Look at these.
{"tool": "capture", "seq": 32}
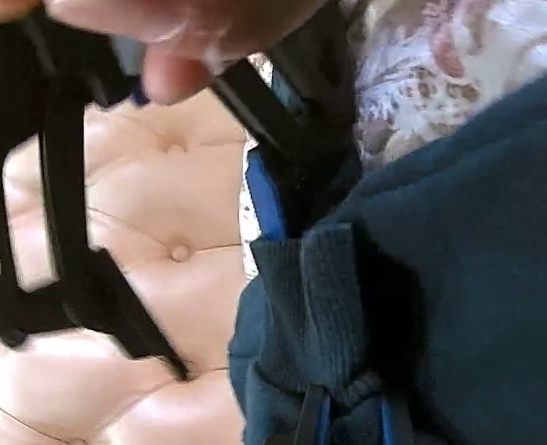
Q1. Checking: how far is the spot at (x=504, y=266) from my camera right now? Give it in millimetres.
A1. ~83 mm

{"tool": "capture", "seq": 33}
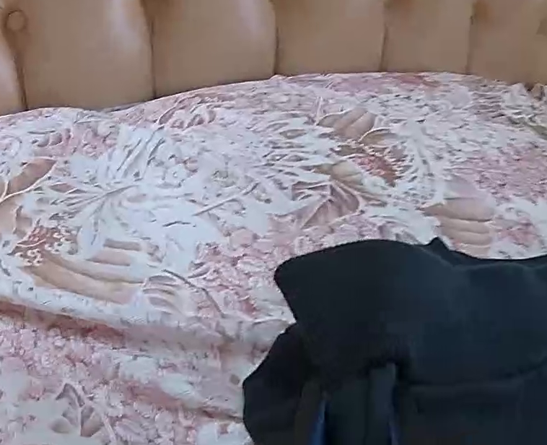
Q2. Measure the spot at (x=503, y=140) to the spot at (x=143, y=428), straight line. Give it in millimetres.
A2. ~338 mm

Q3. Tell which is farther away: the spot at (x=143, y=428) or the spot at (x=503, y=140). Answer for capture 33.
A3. The spot at (x=503, y=140)

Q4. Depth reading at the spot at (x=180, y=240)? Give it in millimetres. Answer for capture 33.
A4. ~234 mm

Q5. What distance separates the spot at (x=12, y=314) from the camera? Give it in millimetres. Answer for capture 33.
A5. ~185 mm

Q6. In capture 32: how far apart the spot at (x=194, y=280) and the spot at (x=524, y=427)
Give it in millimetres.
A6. ~407 mm

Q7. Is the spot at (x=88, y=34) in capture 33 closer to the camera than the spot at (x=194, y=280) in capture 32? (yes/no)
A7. Yes

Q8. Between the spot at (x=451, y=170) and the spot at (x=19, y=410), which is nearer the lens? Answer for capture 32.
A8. The spot at (x=451, y=170)

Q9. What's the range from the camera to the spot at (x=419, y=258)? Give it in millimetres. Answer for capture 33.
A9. ~157 mm

